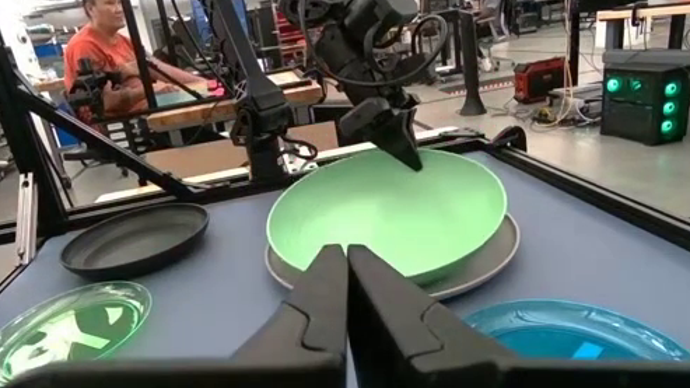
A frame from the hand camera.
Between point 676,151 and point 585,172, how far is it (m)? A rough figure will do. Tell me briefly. About 0.6 m apart.
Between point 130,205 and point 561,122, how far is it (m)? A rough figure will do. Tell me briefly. About 3.7 m apart.
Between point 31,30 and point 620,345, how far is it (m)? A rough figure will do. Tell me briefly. About 4.6 m apart.
